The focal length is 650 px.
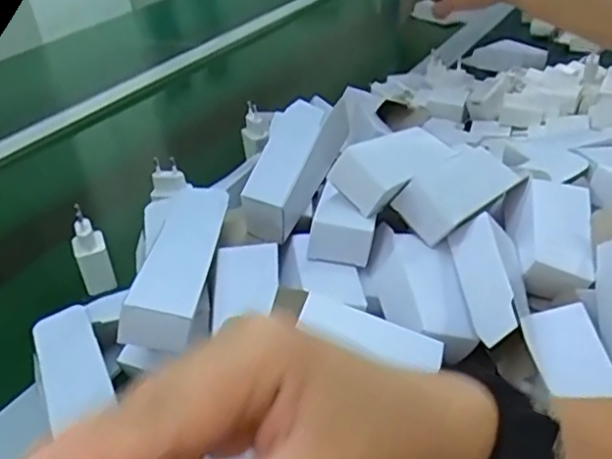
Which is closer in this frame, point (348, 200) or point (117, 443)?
point (117, 443)

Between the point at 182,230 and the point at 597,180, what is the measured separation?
0.318 meters

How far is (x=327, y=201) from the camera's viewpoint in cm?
46.8

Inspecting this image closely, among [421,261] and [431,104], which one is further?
[431,104]

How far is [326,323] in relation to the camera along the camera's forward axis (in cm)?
40.8

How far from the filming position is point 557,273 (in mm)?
433

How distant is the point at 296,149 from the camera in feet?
1.763

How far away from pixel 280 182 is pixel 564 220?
0.743 ft

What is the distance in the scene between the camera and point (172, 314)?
1.281 feet

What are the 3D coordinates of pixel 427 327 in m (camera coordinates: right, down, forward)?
(0.075, 0.060, 0.403)

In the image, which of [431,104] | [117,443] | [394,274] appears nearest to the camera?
[117,443]

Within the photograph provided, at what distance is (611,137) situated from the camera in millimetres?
605

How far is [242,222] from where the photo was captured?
1.627 feet

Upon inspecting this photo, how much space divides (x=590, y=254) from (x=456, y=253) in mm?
91

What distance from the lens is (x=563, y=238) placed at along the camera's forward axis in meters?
0.447

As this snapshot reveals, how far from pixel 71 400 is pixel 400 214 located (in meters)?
0.258

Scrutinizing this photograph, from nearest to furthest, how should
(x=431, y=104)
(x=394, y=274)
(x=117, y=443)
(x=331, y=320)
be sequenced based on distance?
1. (x=117, y=443)
2. (x=331, y=320)
3. (x=394, y=274)
4. (x=431, y=104)

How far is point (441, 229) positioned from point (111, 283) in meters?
0.320

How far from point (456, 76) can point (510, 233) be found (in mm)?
408

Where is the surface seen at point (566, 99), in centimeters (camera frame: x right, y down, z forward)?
(29.1, -14.5, 72.9)

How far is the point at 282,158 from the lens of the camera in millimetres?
551

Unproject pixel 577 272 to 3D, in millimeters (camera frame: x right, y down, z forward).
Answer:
(180, 28, 433)
